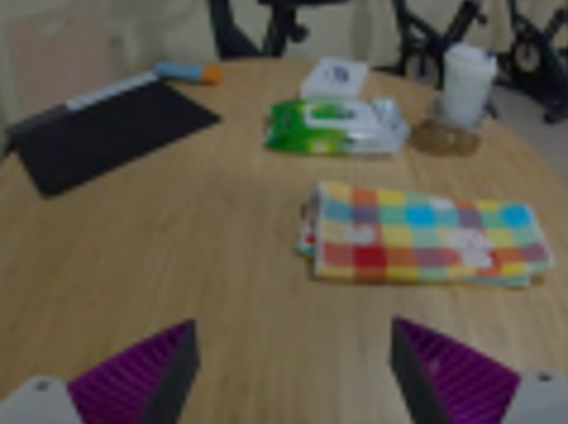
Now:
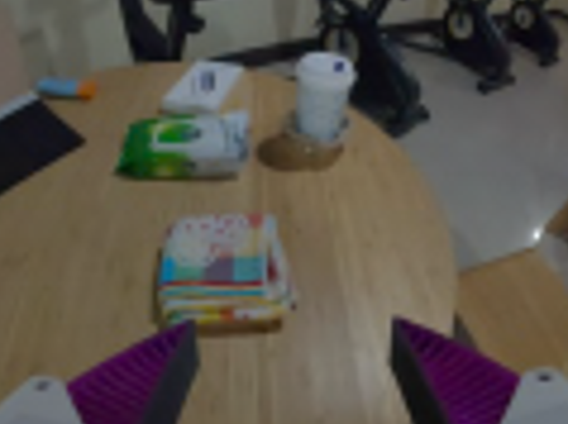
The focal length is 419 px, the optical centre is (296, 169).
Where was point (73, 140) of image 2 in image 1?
[207, 117]
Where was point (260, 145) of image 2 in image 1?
[412, 129]
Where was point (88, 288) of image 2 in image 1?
[256, 253]
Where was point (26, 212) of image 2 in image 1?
[164, 179]
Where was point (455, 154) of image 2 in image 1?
hidden
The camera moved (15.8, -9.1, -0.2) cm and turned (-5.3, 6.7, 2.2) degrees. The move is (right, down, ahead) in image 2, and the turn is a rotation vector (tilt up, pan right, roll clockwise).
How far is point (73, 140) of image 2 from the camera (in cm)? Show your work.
Same point in image 1: (207, 117)
Lens distortion: too large to triangulate
Depth ~ 65.7 cm
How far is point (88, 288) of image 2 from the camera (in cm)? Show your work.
Same point in image 1: (256, 253)
Lens distortion: too large to triangulate
Depth ~ 44.5 cm
